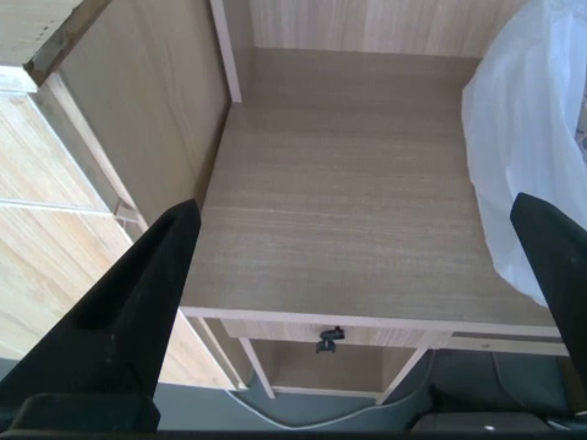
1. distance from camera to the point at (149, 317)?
0.098 m.
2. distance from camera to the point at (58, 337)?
0.080 m.
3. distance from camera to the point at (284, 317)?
0.428 m.
